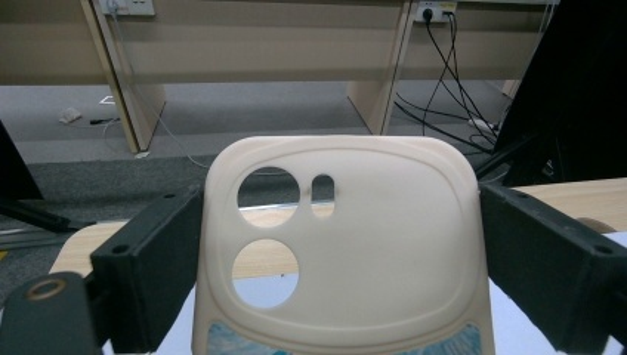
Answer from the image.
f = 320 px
nearest to cam (the point at (28,235)|the cream phone case at (340,252))	the cream phone case at (340,252)
range to the point at (271,247)	0.293 m
farther from lens, the point at (336,258) or the point at (56,193)	the point at (56,193)
